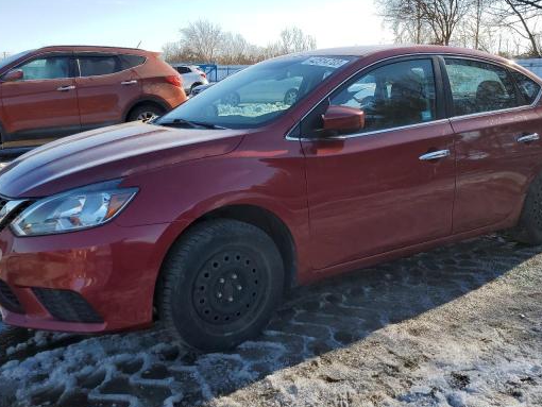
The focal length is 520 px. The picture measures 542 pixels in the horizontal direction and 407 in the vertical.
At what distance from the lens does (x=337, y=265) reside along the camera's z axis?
3143mm

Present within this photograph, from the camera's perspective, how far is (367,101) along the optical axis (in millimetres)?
3277

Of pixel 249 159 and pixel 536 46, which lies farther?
pixel 536 46

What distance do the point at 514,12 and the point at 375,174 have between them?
2399 cm

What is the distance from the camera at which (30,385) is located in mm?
2577

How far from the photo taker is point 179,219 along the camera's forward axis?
8.37 ft

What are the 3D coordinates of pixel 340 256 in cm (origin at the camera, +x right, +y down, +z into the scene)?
(42, 32, 313)

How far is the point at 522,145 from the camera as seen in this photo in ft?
12.7

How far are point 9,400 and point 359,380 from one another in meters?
1.67

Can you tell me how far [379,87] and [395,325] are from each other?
1.50 metres

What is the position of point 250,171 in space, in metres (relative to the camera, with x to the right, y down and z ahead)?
(-0.11, -0.17, 2.75)

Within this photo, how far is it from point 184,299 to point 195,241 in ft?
0.97

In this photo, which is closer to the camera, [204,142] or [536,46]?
[204,142]

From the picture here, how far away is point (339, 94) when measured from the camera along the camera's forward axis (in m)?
3.16

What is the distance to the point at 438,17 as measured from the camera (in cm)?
2880

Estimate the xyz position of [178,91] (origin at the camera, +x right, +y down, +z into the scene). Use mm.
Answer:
(-1654, -1988, 9404)

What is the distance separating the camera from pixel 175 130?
3.24 metres

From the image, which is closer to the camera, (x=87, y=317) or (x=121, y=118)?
(x=87, y=317)

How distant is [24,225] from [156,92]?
6.96 m

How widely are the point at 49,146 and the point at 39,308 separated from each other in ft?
4.38

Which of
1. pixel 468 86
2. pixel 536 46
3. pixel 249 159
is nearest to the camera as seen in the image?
pixel 249 159

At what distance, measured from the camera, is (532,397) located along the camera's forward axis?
233cm

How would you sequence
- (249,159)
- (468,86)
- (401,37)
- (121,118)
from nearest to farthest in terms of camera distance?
(249,159), (468,86), (121,118), (401,37)
